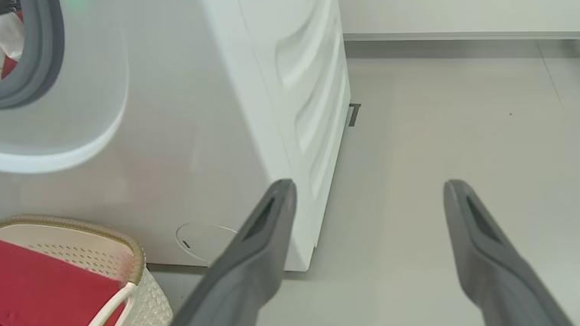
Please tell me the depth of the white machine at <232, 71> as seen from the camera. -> 30.8 cm
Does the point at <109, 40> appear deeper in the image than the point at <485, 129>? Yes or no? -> no
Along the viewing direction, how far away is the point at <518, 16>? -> 75.1 cm
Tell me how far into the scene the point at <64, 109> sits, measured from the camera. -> 40.6 cm
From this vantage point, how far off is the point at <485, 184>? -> 58.7 cm
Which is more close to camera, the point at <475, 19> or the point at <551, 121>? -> the point at <551, 121>
